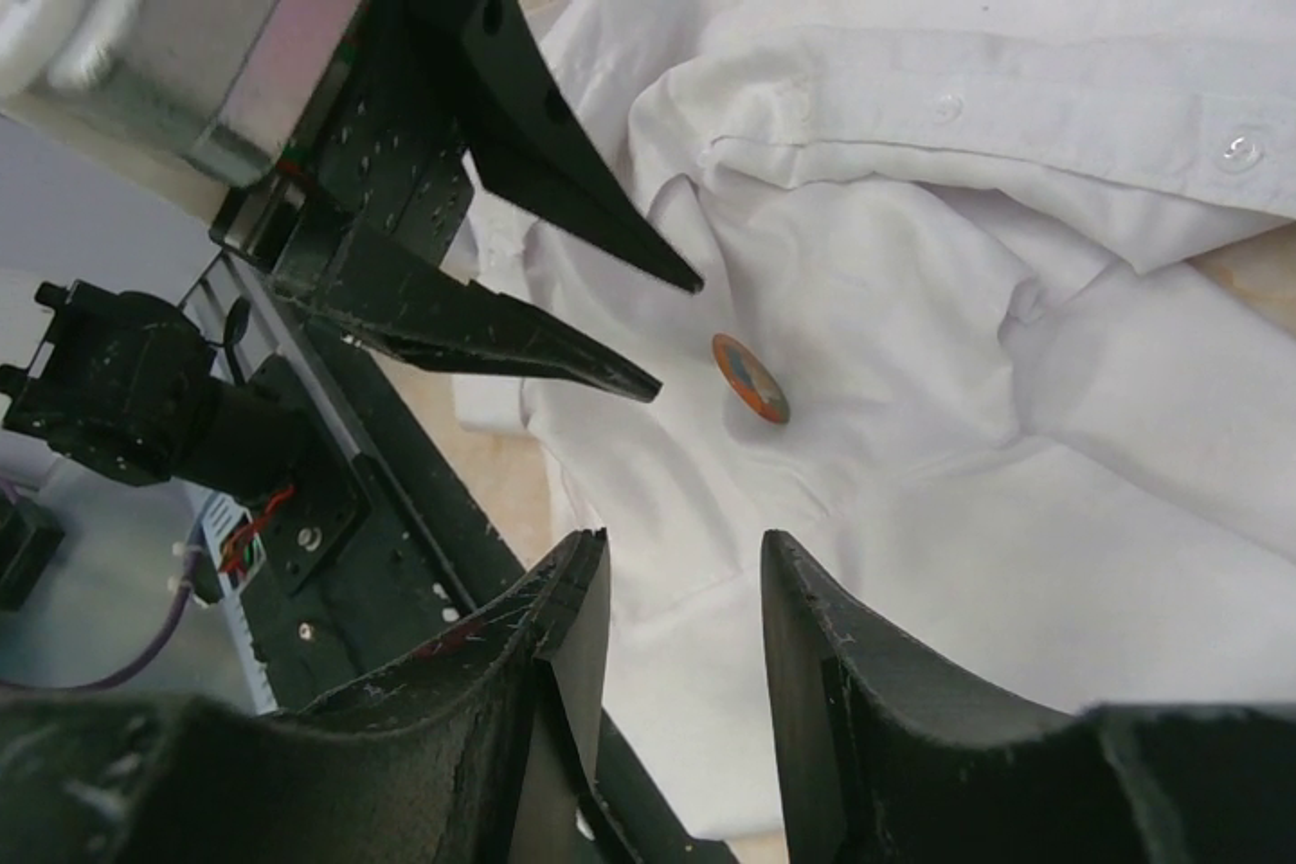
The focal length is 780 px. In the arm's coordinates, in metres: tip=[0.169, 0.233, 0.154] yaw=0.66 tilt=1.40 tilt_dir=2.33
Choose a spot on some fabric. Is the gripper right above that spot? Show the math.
Fabric: at (1084, 476)
Where the gripper would land: (901, 678)
Error right in the image ≈ 0.069 m
Error up in the image ≈ 0.056 m
Image right, in the arm's axes = (cos(yaw), sin(yaw)) = (cos(0.66), sin(0.66)) = (0.790, 0.613)
Image up, in the arm's axes = (-sin(yaw), cos(yaw)) = (-0.613, 0.790)
Move = error right × image right + error up × image up = 0.069 × (0.790, 0.613) + 0.056 × (-0.613, 0.790) = (0.020, 0.087) m
New position = tip + move = (0.169, 0.233) + (0.020, 0.087) = (0.189, 0.320) m
Distance to move = √(0.020² + 0.087²) = 0.089 m
Lined up (within 0.02 m)? 0.089 ≥ 0.02, so no
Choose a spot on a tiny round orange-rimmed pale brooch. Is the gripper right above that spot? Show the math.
Tiny round orange-rimmed pale brooch: at (749, 378)
Where the gripper would land: (901, 678)
Error right in the image ≈ -0.035 m
Error up in the image ≈ 0.111 m
Image right, in the arm's axes = (cos(yaw), sin(yaw)) = (cos(0.66), sin(0.66)) = (0.790, 0.613)
Image up, in the arm's axes = (-sin(yaw), cos(yaw)) = (-0.613, 0.790)
Move = error right × image right + error up × image up = -0.035 × (0.790, 0.613) + 0.111 × (-0.613, 0.790) = (-0.096, 0.066) m
New position = tip + move = (0.169, 0.233) + (-0.096, 0.066) = (0.073, 0.299) m
Distance to move = √((-0.096)² + 0.066²) = 0.116 m
Lined up (within 0.02 m)? 0.116 ≥ 0.02, so no
